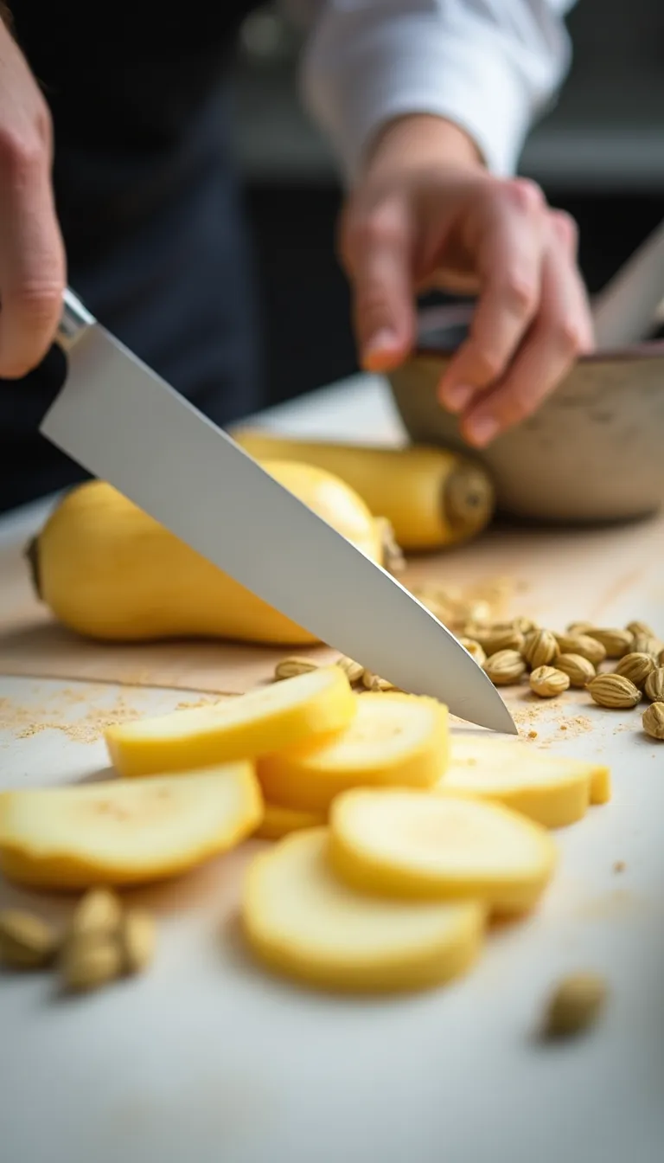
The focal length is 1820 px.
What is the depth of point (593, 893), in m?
0.53
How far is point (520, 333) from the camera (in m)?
0.78
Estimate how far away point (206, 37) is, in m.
0.98
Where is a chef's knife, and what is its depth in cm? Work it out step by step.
Position in the image: (250, 521)
Endpoints: (58, 340), (515, 730)
Size in pixels = √((515 - 58)² + (730 - 340)²) = 601 px
Actual size ≈ 21.3 cm
Depth = focal length · actual size / size in pixels = 1820 · 21.3 / 601 = 64.5 cm
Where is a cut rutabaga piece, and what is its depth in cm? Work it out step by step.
Position in the image: (234, 724)
Endpoints: (111, 757), (353, 695)
Size in pixels = √((353 - 111)² + (757 - 695)²) = 250 px
Actual size ≈ 7.7 cm
Depth = focal length · actual size / size in pixels = 1820 · 7.7 / 250 = 56.1 cm
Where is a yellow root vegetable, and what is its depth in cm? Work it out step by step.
Position in the image: (164, 570)
Endpoints: (35, 581), (380, 542)
Size in pixels = √((380 - 35)² + (581 - 542)²) = 347 px
Actual size ≈ 13.5 cm
Depth = focal length · actual size / size in pixels = 1820 · 13.5 / 347 = 70.8 cm
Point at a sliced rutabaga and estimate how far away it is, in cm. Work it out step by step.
Position in the image: (351, 926)
Endpoints: (245, 893), (472, 960)
Size in pixels = √((472 - 245)² + (960 - 893)²) = 237 px
Actual size ≈ 6.5 cm
Depth = focal length · actual size / size in pixels = 1820 · 6.5 / 237 = 49.9 cm
